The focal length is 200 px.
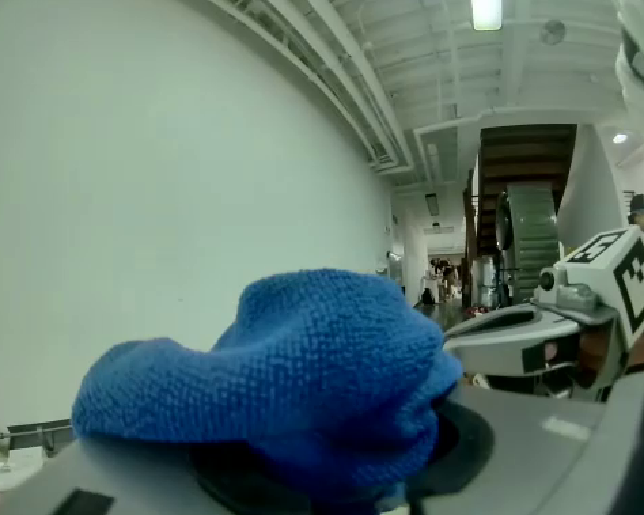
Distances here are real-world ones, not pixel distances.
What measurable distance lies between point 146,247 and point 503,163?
3633 mm

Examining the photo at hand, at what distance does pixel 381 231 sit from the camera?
2872 mm

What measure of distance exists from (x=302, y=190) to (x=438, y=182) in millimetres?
3142

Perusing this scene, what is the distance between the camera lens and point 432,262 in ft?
16.14

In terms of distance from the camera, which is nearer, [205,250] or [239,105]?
[205,250]

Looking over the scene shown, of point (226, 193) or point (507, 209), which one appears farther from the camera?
point (507, 209)

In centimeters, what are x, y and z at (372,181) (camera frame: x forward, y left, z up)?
(274.4, -70.6, 107.5)

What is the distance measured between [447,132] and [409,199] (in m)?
2.04

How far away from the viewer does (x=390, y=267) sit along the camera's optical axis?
248.1 cm

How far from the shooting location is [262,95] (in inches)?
43.06

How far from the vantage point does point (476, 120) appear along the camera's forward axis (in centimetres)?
158.6

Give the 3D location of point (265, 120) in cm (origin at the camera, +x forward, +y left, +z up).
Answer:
(111.9, 34.9, 84.3)

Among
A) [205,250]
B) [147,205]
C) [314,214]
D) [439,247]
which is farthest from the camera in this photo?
[439,247]

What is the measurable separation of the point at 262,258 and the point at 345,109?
5.139ft

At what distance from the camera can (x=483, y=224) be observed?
9.795ft

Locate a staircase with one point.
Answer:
(529, 154)

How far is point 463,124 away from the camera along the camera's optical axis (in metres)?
1.68

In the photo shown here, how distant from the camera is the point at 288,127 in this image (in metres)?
1.30
